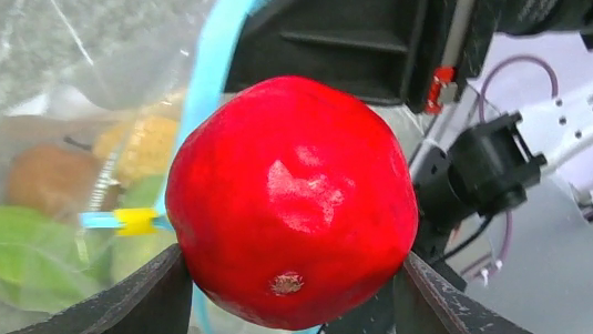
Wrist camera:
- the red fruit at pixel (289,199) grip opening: 6.5 centimeters.
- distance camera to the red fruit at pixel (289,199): 11.1 centimeters.
